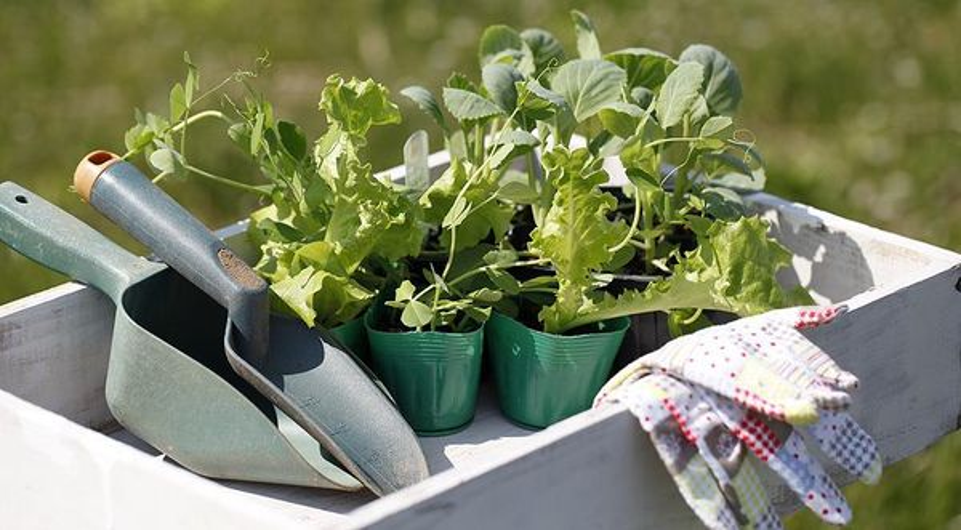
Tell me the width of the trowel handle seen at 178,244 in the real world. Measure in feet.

0.1 ft.

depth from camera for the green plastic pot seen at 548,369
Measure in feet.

5.6 ft.

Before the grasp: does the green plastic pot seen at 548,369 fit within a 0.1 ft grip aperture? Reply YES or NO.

NO.

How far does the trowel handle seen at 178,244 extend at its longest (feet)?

0.5 ft.

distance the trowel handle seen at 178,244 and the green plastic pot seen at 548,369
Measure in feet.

0.8 ft.

